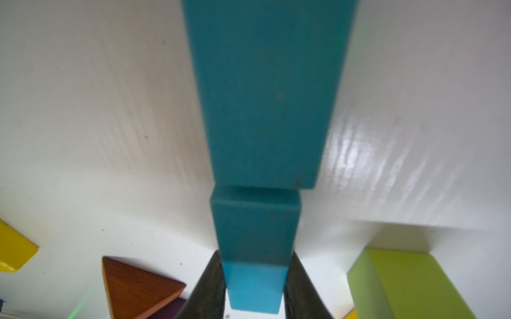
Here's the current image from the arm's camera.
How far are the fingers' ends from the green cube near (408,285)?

6.8 cm

